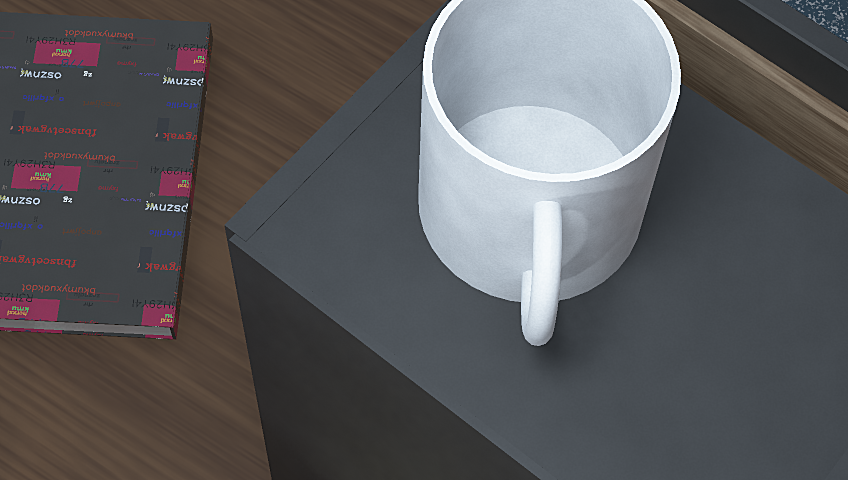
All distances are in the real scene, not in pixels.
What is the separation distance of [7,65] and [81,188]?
10.2cm

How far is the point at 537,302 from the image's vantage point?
0.573m

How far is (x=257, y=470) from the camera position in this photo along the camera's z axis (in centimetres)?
95.5

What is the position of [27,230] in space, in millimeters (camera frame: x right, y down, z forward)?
(-235, -6, 1000)

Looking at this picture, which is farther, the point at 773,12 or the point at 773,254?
the point at 773,12

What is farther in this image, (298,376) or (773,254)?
(298,376)

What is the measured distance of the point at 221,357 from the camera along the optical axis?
0.986 m

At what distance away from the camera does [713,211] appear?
670mm

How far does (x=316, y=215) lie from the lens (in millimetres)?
665

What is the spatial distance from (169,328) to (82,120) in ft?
0.490

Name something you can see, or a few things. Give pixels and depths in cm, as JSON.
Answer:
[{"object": "mug", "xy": [548, 120], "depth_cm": 68.2}]

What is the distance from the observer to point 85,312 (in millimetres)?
977

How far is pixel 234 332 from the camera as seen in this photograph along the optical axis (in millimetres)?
993

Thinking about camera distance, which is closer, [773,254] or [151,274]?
[773,254]

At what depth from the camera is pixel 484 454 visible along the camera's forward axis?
640mm

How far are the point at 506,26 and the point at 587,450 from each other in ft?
0.527

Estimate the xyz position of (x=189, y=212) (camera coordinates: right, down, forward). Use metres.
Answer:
(-0.142, -0.017, 1.018)

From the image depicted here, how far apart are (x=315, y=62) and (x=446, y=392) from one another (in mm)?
485
